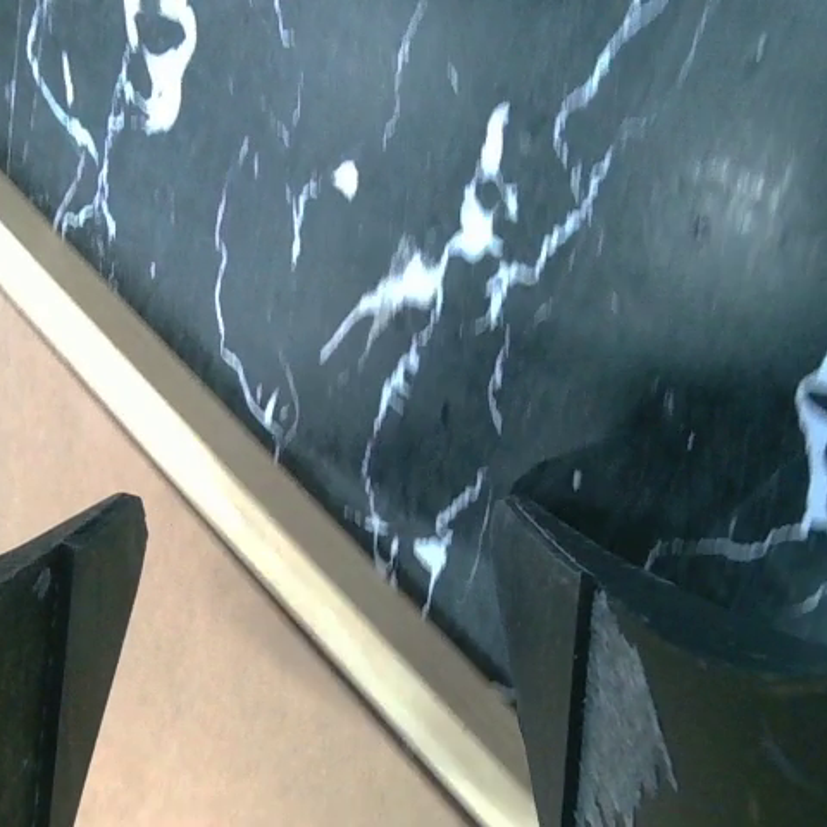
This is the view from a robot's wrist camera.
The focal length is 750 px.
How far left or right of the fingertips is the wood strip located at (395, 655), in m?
0.017 meters to the right

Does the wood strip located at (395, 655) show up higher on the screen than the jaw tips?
no

